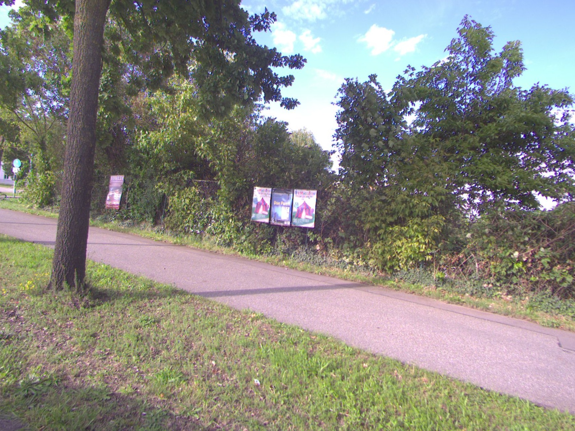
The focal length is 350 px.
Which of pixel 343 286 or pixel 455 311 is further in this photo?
pixel 343 286

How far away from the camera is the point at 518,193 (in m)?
7.94

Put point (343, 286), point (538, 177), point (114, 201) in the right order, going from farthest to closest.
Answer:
point (114, 201)
point (538, 177)
point (343, 286)

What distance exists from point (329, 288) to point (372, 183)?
2.87 meters

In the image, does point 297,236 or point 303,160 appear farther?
point 303,160

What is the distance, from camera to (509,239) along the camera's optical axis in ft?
22.4

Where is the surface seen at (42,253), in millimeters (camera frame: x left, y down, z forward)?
(4535, 687, 6609)

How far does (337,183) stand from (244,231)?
2.69 meters

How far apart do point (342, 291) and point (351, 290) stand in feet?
0.64

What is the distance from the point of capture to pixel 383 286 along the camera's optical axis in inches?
273

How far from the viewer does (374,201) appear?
25.1ft

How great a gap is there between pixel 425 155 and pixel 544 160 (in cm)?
259

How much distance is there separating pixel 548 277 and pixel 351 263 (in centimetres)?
356

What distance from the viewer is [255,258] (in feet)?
28.6

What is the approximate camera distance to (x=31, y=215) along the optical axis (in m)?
14.4

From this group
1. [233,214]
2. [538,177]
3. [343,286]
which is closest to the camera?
[343,286]

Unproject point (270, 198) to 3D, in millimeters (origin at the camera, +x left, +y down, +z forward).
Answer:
(439, -424, 9020)

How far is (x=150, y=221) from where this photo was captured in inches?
447

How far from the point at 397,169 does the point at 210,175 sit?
6289 mm

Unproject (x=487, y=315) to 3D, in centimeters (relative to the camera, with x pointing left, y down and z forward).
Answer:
(-324, 157, 567)

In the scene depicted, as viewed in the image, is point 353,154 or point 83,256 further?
point 353,154

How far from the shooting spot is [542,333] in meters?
5.01

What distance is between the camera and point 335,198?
9.05 metres
